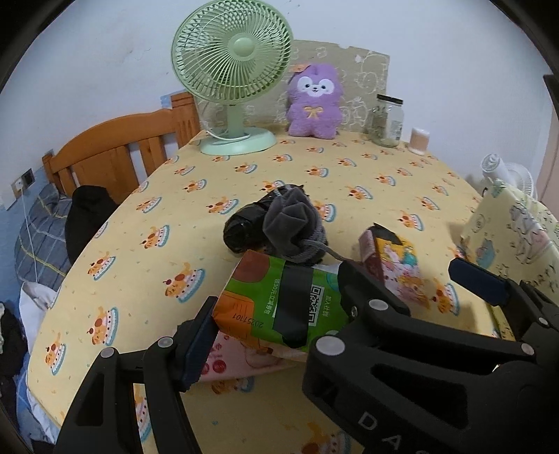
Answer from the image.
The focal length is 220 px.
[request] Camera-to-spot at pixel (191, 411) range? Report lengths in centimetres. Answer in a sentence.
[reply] As far as I can tell, the spot at pixel (191, 411) is 9.3 centimetres from the camera.
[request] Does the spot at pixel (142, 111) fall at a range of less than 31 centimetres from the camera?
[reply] nope
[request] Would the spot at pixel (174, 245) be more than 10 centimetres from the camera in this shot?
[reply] yep
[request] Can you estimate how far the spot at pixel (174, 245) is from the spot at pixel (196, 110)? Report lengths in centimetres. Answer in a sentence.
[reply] Between the spot at pixel (196, 110) and the spot at pixel (174, 245), the distance is 52.6 centimetres.
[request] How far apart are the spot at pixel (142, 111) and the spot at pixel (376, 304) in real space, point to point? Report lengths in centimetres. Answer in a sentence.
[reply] The distance separating the spot at pixel (142, 111) and the spot at pixel (376, 304) is roughly 79.0 centimetres.
